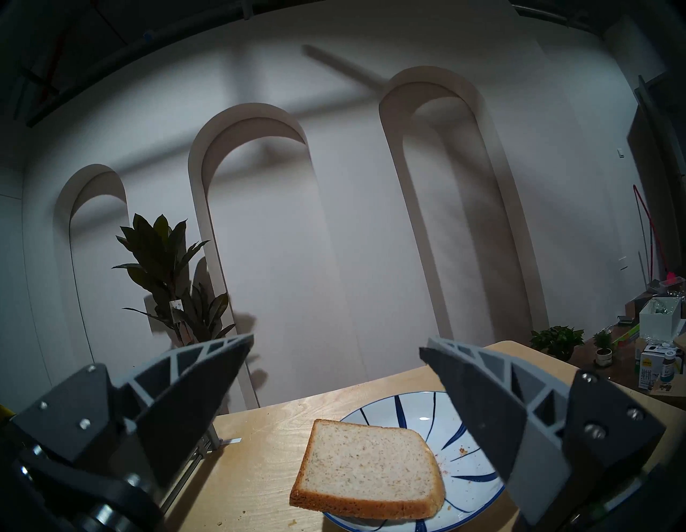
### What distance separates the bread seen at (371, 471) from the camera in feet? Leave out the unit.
0.7

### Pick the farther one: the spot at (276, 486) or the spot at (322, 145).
spot at (322, 145)

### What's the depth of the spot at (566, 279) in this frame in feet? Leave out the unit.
5.2

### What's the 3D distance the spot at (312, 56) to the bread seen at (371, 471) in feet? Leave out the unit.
7.1

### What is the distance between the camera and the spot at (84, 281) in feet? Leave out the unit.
5.7

